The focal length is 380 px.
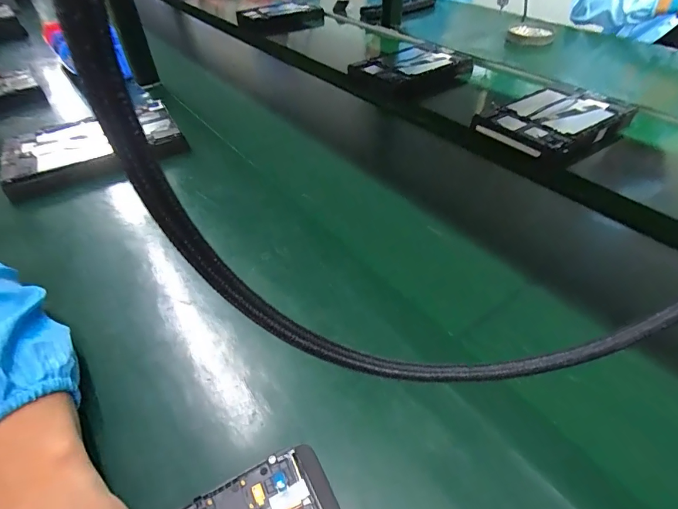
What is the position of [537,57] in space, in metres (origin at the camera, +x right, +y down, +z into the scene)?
(0.566, -0.561, 1.072)

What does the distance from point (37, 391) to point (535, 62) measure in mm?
1305

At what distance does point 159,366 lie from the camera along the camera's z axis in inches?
12.91

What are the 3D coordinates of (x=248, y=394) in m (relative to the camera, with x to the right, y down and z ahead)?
(-0.076, 0.117, 0.315)

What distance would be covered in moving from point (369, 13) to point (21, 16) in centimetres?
114.4

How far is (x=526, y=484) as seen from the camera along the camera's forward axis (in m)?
0.260

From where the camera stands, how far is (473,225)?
56.4cm

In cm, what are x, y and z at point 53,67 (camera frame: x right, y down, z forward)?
(-74.8, -49.0, 98.4)

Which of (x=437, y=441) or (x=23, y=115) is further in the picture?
(x=23, y=115)

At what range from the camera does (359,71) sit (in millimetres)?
819

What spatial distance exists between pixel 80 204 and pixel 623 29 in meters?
1.293

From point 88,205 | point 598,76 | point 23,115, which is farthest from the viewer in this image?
point 598,76

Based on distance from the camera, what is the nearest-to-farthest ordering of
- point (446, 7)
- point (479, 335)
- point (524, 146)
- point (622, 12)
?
1. point (479, 335)
2. point (524, 146)
3. point (622, 12)
4. point (446, 7)

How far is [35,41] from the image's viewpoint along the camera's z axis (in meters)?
0.976

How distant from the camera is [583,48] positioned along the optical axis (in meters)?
1.013

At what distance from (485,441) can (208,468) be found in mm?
204

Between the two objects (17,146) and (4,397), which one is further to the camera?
(17,146)

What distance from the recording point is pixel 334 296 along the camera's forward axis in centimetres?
37.8

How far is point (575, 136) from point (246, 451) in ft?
2.002

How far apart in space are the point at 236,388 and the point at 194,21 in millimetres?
1275

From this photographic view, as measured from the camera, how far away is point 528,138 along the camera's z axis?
1.861 feet

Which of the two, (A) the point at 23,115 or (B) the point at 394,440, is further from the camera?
(A) the point at 23,115

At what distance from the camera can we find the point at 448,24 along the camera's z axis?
1252 mm
